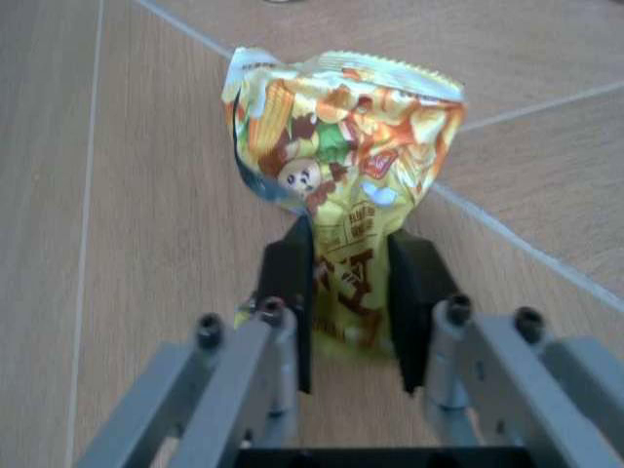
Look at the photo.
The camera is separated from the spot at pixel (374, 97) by 11.3 cm.
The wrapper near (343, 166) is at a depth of 11.6 cm.
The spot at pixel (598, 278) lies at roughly 12.9 cm from the camera.
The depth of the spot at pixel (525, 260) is 13.4 cm.
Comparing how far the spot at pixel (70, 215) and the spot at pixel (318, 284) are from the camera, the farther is the spot at pixel (70, 215).
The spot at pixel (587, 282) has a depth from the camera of 12.9 cm.
